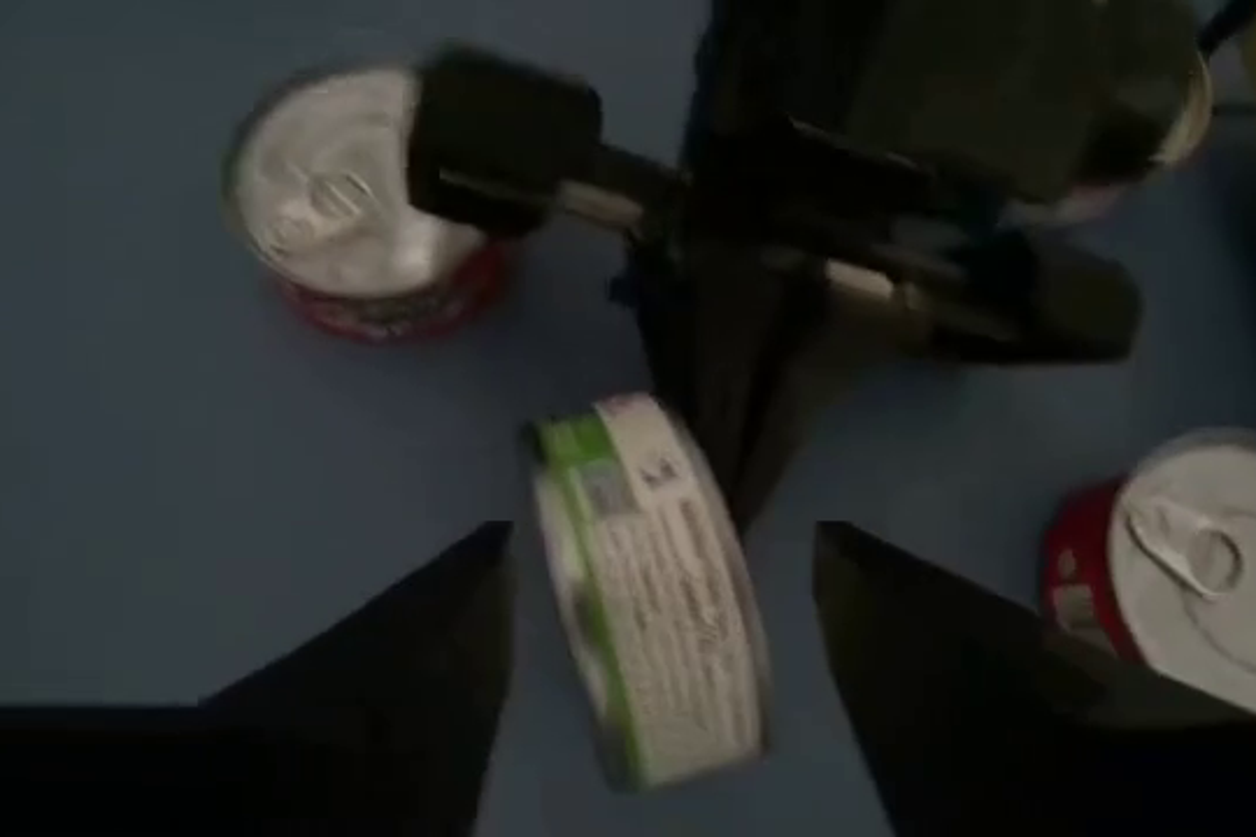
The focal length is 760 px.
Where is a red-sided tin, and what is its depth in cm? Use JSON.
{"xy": [389, 270], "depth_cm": 21.5}
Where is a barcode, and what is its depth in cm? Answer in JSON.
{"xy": [601, 475], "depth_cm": 12.9}
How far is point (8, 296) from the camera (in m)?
0.238
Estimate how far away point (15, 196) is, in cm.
25.0
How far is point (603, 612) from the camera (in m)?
0.122
